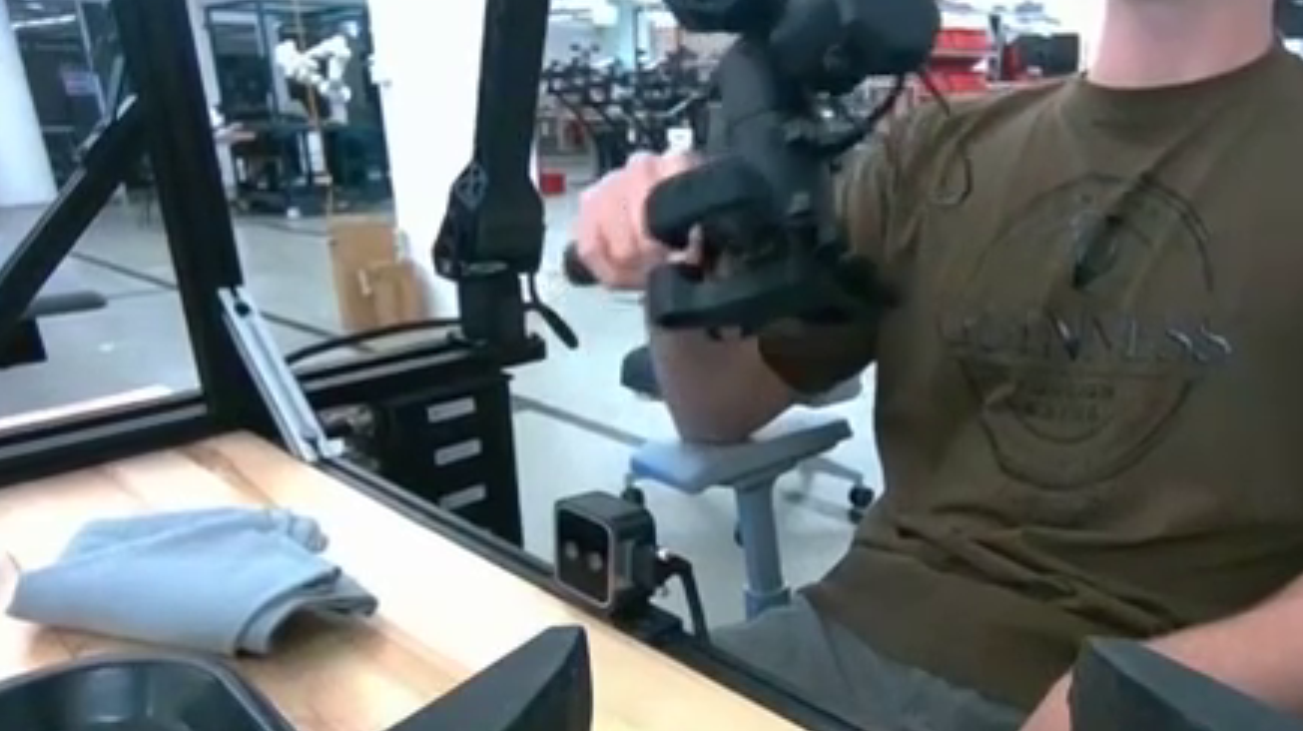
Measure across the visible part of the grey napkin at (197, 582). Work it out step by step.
Physical span ~ 16.2 cm
Edges: (19, 582), (354, 582)
Span in the image = 354 - 19 = 335 px
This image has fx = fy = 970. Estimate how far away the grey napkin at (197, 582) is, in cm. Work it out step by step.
Depth = focal length * physical span / span in the image = 970 * 16.2 / 335 = 46.9 cm
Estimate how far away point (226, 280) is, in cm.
71.6
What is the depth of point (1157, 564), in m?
0.565
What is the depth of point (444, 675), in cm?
43.1
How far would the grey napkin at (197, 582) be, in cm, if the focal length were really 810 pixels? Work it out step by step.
Depth = focal length * physical span / span in the image = 810 * 16.2 / 335 = 39.2 cm
